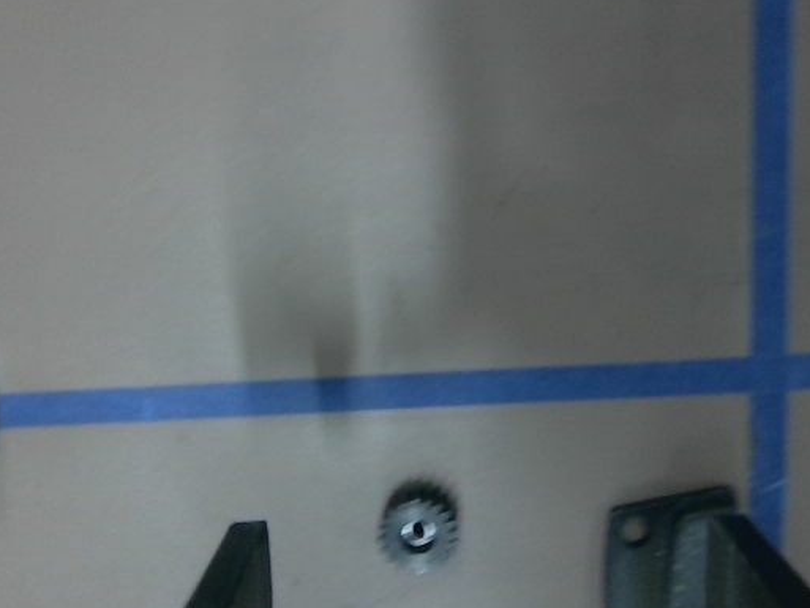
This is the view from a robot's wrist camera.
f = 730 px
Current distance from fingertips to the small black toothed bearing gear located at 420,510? The small black toothed bearing gear located at 420,510 is 2.0 in away.
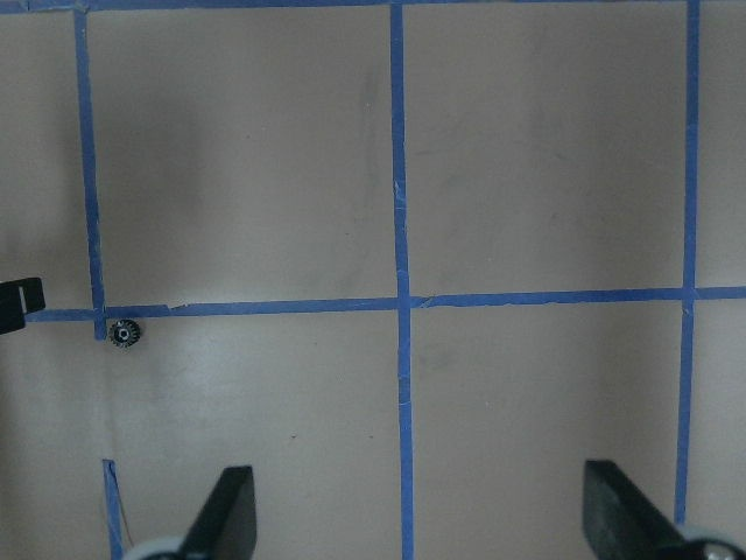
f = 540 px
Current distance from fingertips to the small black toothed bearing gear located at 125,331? The small black toothed bearing gear located at 125,331 is 13.5 in away.
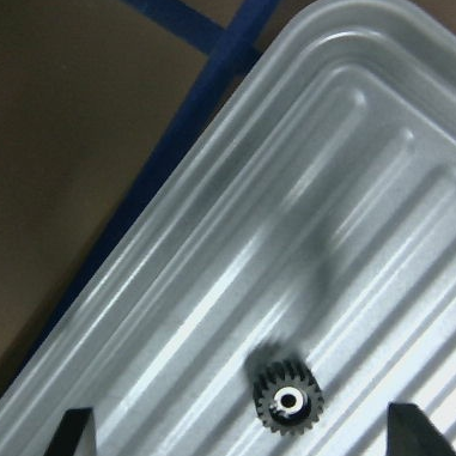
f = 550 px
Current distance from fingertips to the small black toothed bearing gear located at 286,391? The small black toothed bearing gear located at 286,391 is 0.9 in away.
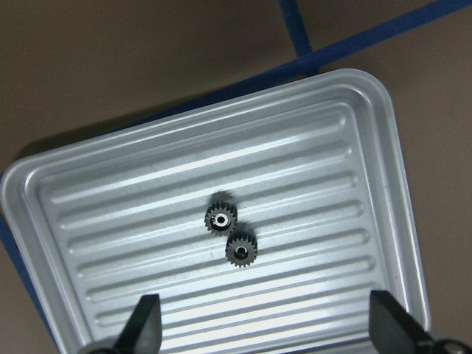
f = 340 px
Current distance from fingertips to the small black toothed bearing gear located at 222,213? The small black toothed bearing gear located at 222,213 is 2.9 in away.
